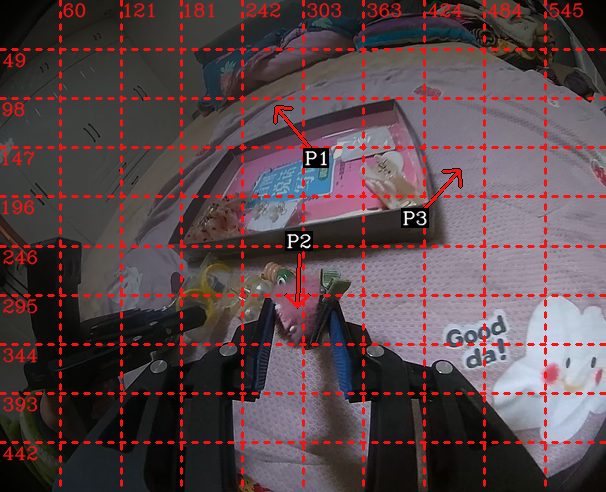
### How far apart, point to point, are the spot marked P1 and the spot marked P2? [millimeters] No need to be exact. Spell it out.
six hundred five millimetres

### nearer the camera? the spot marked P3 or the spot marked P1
the spot marked P3

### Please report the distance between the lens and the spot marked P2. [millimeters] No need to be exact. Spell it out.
one hundred fourteen millimetres

